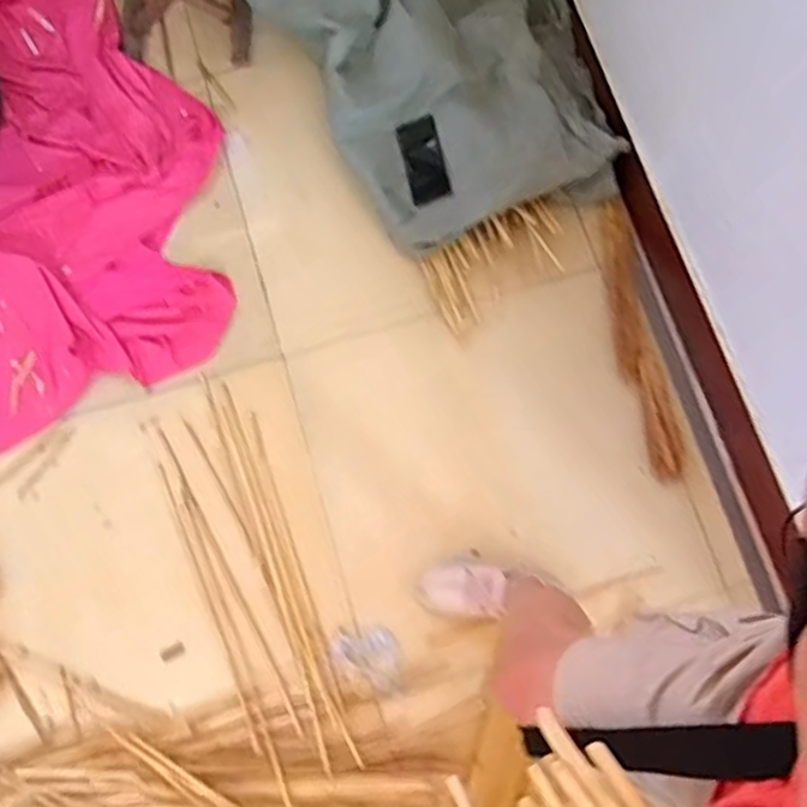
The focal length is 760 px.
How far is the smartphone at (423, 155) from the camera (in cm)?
139.4
